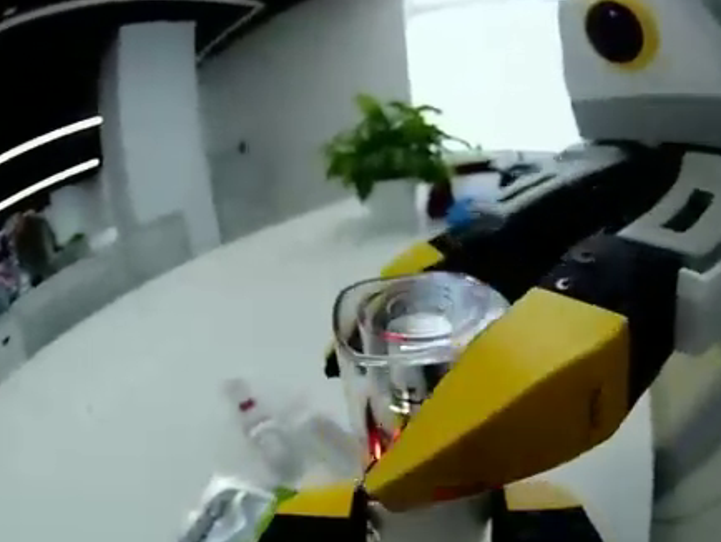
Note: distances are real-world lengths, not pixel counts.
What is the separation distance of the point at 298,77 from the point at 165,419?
8.994ft

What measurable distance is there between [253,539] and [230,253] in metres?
0.924

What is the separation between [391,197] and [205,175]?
228.4cm

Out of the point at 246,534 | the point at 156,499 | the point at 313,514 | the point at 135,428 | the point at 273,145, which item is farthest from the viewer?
the point at 273,145

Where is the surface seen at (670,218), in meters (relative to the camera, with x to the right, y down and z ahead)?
(0.066, -0.015, 0.055)

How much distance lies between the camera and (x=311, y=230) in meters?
1.085

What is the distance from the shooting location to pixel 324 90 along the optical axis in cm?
239.9

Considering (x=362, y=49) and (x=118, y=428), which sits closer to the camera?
(x=118, y=428)

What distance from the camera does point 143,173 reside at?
7.106ft

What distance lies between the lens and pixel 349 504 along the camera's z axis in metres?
0.080

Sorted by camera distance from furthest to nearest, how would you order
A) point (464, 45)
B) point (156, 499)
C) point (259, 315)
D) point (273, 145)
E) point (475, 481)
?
point (273, 145), point (464, 45), point (259, 315), point (156, 499), point (475, 481)

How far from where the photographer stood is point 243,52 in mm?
2618

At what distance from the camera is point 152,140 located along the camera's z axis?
7.071ft

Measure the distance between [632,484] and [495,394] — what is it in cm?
22.4

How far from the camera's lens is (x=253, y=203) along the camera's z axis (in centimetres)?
309.9

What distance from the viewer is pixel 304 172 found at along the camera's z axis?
8.936 feet

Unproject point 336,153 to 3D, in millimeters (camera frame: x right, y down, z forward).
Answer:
(-73, -325, 941)

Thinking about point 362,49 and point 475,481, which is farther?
point 362,49

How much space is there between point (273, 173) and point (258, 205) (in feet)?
1.159

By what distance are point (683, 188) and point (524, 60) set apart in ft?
7.442

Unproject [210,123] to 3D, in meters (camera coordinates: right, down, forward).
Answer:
(-1.502, -1.476, 3.039)

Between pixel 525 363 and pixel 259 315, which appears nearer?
pixel 525 363

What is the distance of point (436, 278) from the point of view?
0.282 feet
